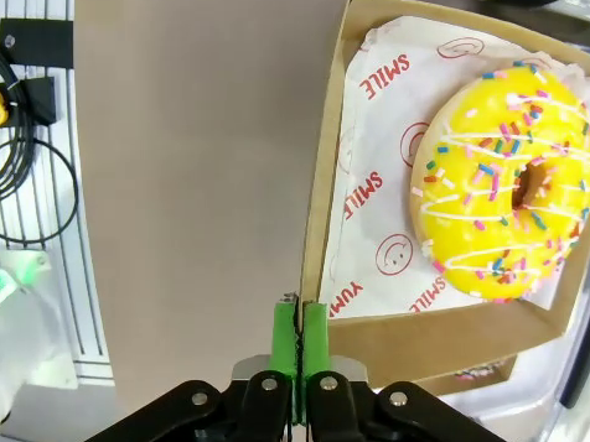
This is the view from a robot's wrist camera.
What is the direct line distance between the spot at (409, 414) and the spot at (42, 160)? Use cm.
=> About 55.7 cm
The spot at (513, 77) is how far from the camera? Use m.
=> About 0.147 m
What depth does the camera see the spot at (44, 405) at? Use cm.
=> About 152.1 cm
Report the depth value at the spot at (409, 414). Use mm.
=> About 92 mm
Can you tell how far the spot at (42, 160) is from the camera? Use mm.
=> About 510 mm
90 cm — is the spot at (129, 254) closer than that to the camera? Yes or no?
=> Yes
